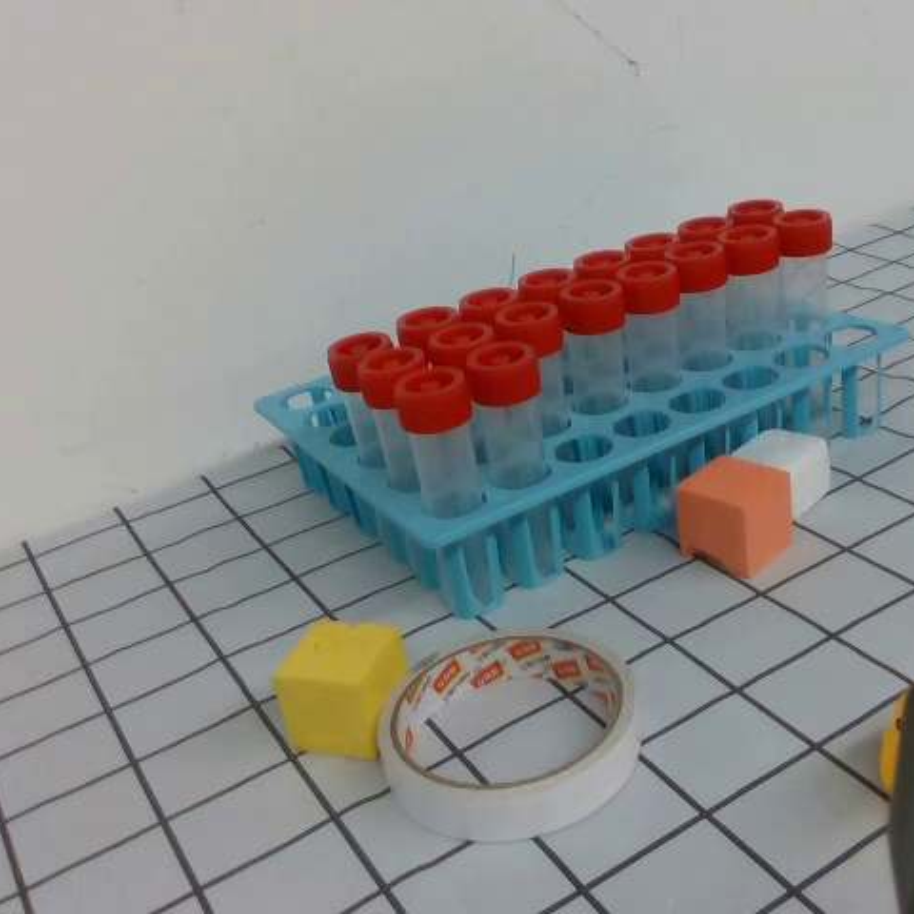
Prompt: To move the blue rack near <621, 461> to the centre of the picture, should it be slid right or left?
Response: left

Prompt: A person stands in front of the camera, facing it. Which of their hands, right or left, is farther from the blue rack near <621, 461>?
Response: right

